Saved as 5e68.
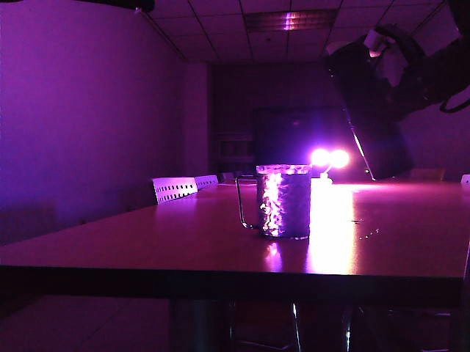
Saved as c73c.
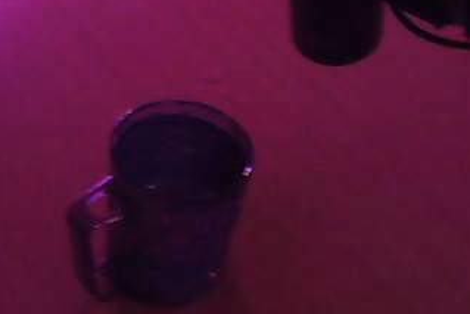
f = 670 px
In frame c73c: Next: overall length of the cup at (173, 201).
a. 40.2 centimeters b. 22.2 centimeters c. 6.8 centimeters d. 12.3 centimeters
d
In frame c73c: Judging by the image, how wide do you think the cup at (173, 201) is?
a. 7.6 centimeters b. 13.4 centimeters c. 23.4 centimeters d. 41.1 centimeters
a
